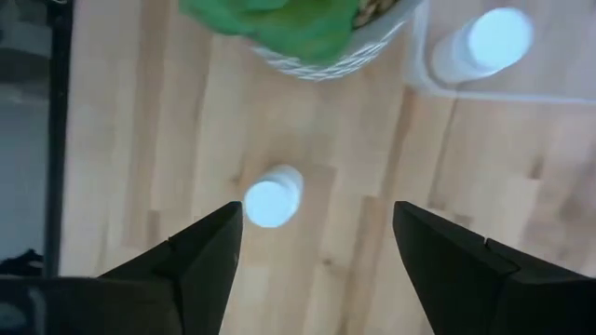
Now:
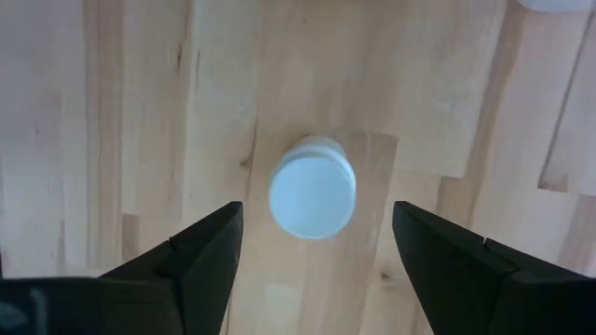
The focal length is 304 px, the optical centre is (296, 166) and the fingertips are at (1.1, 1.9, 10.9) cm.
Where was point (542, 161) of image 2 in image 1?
[429, 190]
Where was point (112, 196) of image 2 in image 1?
[143, 197]
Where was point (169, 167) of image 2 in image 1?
[183, 180]
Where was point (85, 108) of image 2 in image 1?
[131, 135]
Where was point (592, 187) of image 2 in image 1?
[462, 209]
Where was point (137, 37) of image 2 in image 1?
[170, 93]
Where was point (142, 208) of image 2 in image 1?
[163, 207]
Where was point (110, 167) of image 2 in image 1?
[144, 177]
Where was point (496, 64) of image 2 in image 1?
[399, 125]
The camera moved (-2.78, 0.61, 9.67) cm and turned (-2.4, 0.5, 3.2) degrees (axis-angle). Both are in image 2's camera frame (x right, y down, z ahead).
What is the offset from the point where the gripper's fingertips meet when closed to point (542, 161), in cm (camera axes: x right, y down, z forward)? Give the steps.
Match in image 1: (429, 190)
Lens distortion: small
Without the rotation = (429, 190) rotated by (2.4, -0.5, -3.2) degrees = (426, 170)
Shift in x = 426 - 542 = -116 px
Pixels from centre = 426 - 296 = 130 px
Depth = (focal length * move right - pixels from centre * move ahead) / shift = (304 * (-2.78) - 130 * 9.67) / (-116) = (-845.12 - 1257.1) / (-116) = -2102.22 / (-116) = 18.1 cm
Right of the camera ≈ 14.8 cm
Down from the camera ≈ -0.3 cm
Offset = (right, down, depth) - fingertips = (14.8, -0.3, 18.1) - (1.1, 1.9, 10.9) = (13.7, -2.2, 7.2) cm
Would closing now pinch that exact spot? no
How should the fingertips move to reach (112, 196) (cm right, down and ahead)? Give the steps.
Match in image 1: (143, 197)
Lens distortion: small
Without the rotation = (143, 197) rotated by (2.4, -0.5, -3.2) degrees = (142, 193)
Shift in x = 142 - 112 = 30 px
Pixels from centre = 142 - 296 = -154 px
Depth = (focal length * move right - pixels from centre * move ahead) / shift = (304 * (-2.78) - (-154) * 9.67) / 30 = (-845.12 - (-1489.18)) / 30 = 644.06 / 30 = 21.5 cm
Right of the camera ≈ -13.2 cm
Down from the camera ≈ 2.1 cm
Offset = (right, down, depth) - fingertips = (-13.2, 2.1, 21.5) - (1.1, 1.9, 10.9) = (-14.3, 0.2, 10.6) cm
Would closing now pinch that exact spot? no
